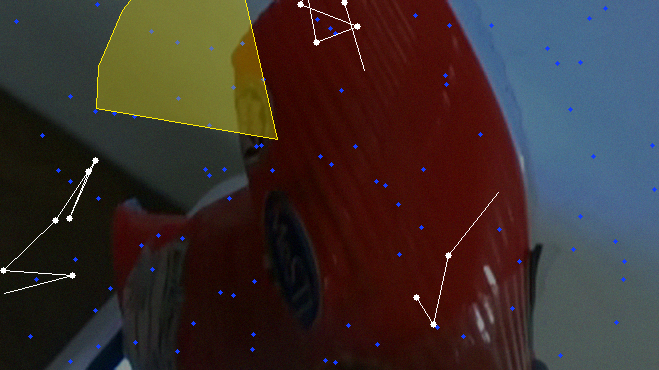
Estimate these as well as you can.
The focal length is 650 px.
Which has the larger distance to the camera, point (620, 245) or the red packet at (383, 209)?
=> Point (620, 245)
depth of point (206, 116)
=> 261 mm
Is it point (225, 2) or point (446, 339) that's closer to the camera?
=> Point (446, 339)
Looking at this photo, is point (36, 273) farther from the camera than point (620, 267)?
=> Yes
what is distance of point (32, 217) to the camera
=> 272 mm
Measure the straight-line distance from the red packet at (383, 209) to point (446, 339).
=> 15 mm
